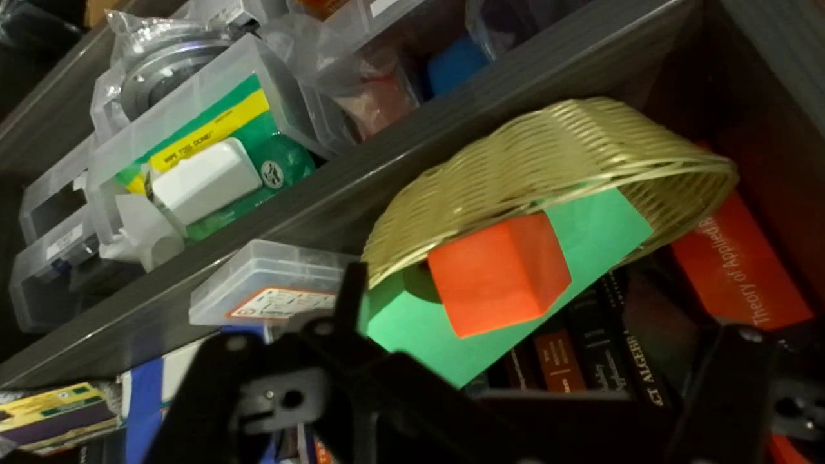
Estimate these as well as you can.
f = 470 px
- Suppose the woven basket at pixel 580,149 moved straight down the image without any sideways drift. Would it end up in the right half of the frame?
- yes
- Suppose a sheet of paper hides the photo's left half. Would most of the woven basket at pixel 580,149 be hidden?
- no
